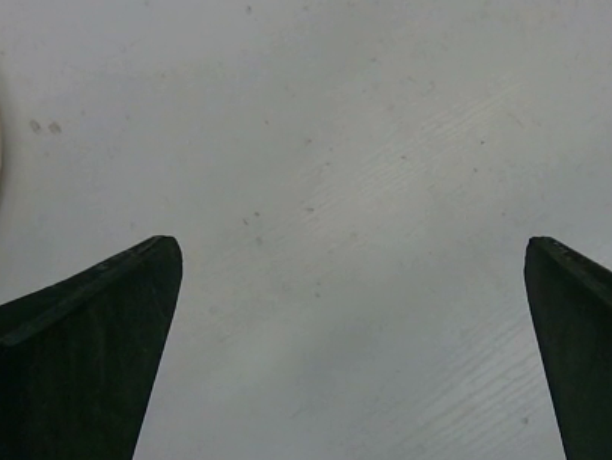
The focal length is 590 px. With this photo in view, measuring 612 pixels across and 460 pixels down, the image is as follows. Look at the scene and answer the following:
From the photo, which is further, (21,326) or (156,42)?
(156,42)

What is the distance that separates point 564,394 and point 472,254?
0.737ft

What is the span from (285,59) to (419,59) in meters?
0.081

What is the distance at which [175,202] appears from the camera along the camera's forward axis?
0.346 metres

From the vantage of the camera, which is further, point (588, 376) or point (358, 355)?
point (358, 355)

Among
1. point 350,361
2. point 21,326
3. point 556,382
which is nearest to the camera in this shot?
point 21,326

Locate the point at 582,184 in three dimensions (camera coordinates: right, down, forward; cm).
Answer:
(16.7, -2.7, 33.9)

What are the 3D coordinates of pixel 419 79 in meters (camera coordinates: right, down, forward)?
(0.069, -0.091, 0.348)

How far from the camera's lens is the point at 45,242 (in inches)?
13.65

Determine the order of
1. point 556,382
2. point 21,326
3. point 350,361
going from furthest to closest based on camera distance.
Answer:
point 350,361
point 556,382
point 21,326

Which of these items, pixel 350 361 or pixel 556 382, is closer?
pixel 556 382

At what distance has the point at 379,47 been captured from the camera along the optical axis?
0.350 m

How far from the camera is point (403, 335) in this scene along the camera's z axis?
1.100 ft

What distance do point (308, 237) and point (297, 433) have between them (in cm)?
10.7

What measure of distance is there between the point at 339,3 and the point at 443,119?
0.096 m

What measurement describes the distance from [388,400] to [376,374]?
1.5cm

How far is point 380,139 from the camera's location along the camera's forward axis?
0.345 metres

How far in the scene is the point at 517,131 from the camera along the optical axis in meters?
0.343

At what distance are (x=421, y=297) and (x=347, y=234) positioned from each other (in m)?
0.056

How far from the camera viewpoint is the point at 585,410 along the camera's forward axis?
0.348 feet

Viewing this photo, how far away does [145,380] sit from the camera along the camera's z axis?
0.448 ft

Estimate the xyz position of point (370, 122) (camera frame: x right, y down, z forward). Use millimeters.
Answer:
(38, -64, 346)

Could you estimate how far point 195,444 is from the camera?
33.5 centimetres
